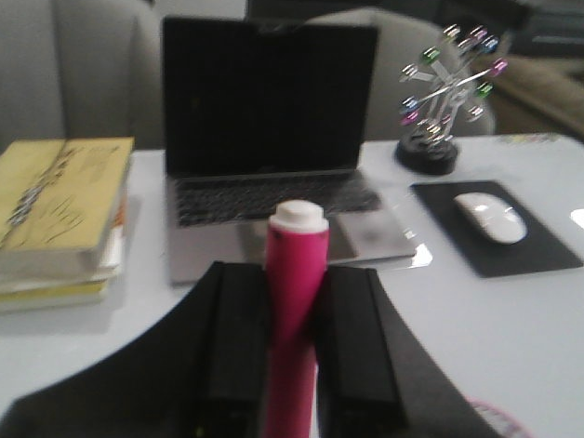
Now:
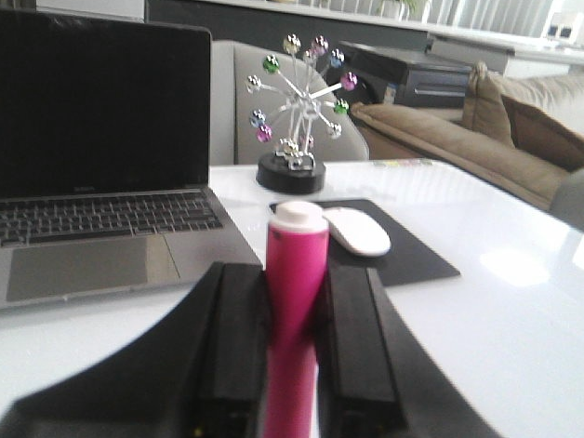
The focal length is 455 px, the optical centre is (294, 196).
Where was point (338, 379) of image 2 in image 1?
on the gripper
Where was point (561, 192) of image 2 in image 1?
out of view
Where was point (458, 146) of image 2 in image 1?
[579, 108]
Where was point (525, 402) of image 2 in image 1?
out of view
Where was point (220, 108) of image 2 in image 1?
hidden
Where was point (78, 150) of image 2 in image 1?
[263, 137]
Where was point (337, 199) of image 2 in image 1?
[466, 181]
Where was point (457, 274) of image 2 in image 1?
[583, 264]
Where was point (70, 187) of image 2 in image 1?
[255, 166]
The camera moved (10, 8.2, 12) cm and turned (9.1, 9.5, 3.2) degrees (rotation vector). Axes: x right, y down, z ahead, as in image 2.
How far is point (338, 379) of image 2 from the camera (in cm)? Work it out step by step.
Same point in image 1: it moves with the camera, so can't triangulate
Depth by eye ≈ 7.5 cm
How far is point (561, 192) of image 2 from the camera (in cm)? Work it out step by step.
Same point in image 1: out of view, so can't triangulate
Depth by eye ≈ 89.2 cm
